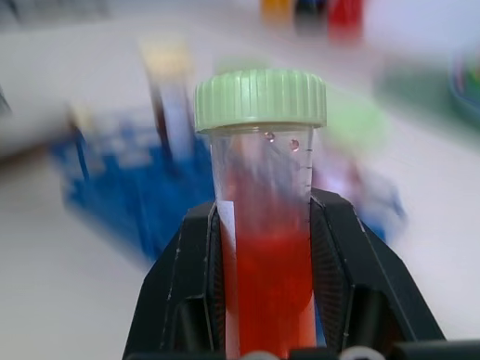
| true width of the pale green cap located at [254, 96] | 1.1 cm. |
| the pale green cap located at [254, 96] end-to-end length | 3.1 cm. |
